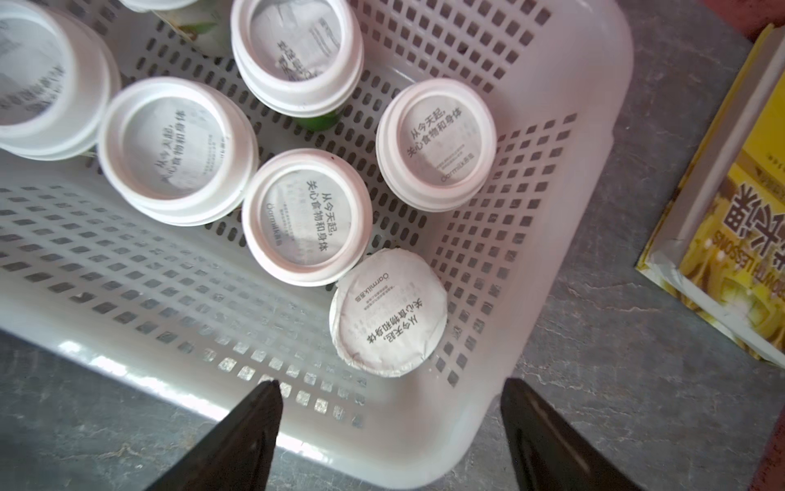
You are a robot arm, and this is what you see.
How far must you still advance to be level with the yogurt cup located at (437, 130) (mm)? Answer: Approx. 115 mm.
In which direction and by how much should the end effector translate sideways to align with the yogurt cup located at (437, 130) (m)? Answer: About 0.03 m right, I think.
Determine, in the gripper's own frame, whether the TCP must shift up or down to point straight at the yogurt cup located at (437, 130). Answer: Move up.
